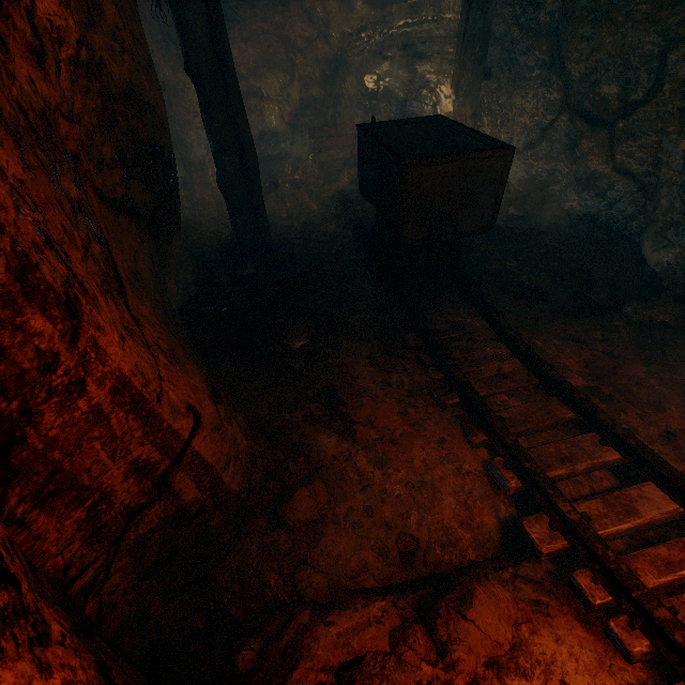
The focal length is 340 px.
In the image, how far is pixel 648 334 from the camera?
3.27 metres

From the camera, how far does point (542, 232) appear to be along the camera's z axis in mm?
5055

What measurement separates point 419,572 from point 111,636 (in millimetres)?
1580

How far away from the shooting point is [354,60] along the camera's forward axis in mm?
8172

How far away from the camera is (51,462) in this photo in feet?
3.79

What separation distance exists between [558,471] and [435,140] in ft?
12.4

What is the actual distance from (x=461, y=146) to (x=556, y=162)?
9.87ft

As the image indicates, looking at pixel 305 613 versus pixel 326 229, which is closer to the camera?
pixel 305 613

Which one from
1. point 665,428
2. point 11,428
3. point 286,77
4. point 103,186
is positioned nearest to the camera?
point 11,428

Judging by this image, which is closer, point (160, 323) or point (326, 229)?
point (160, 323)

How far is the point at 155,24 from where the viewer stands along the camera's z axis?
6863 mm

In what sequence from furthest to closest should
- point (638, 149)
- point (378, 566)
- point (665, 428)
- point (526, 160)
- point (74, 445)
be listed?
1. point (526, 160)
2. point (638, 149)
3. point (665, 428)
4. point (378, 566)
5. point (74, 445)

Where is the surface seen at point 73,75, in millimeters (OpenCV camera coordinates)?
(-1392, -1380, 1771)

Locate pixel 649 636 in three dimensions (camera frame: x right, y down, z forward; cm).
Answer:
(129, 124, 145)

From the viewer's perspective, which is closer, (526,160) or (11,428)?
(11,428)

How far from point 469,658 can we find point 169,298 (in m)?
3.30

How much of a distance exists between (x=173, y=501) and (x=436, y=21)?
28.9 ft

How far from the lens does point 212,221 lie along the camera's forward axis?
6047 millimetres

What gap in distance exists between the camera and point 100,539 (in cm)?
140

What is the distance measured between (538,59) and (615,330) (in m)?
4.53

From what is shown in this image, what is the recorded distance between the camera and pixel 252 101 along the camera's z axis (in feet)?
26.9

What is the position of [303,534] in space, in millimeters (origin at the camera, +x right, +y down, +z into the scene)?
(-235, 1158, 2064)

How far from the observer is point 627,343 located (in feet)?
10.5
